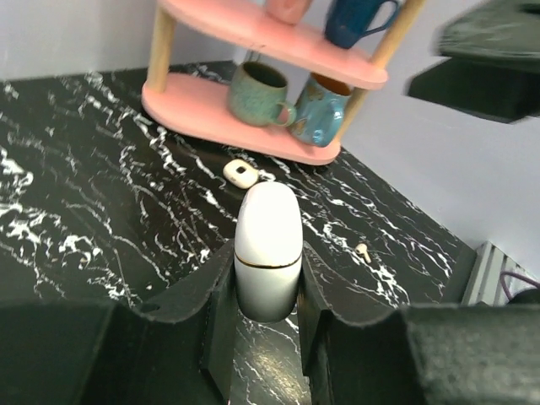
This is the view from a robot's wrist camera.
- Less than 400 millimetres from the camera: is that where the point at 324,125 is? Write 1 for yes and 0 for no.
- 0
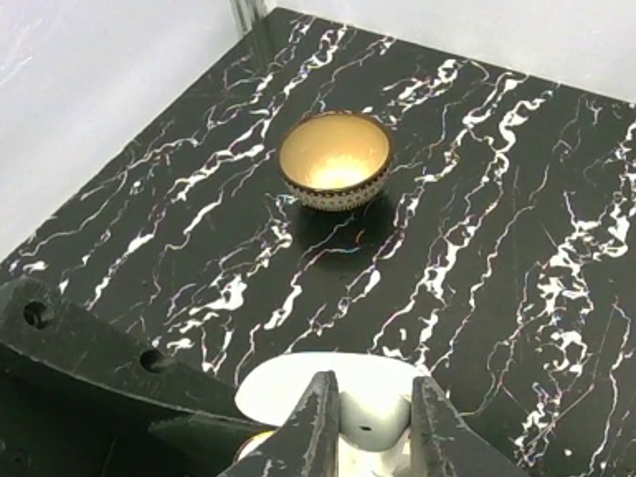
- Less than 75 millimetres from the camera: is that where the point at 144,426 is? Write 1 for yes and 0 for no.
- 0
